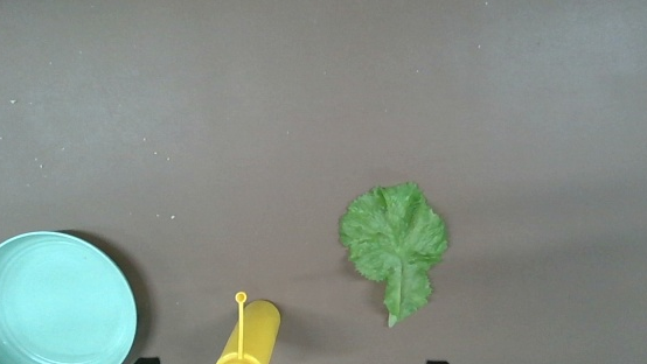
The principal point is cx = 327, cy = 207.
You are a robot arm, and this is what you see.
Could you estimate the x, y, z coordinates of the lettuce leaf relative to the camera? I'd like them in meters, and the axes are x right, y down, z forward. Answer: 0.075, 0.032, 0.517
